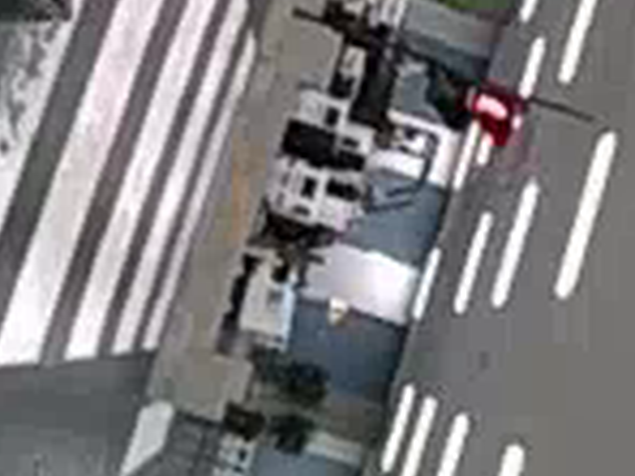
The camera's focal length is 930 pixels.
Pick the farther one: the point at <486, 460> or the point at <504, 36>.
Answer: The point at <504, 36>.
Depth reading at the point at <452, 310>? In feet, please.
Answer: 32.6 feet.
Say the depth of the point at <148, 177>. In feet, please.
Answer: 14.0 feet.
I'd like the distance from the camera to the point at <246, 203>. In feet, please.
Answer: 21.4 feet.
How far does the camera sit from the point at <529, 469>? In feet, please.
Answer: 18.8 feet.
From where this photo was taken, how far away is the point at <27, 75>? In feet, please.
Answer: 8.5 feet.
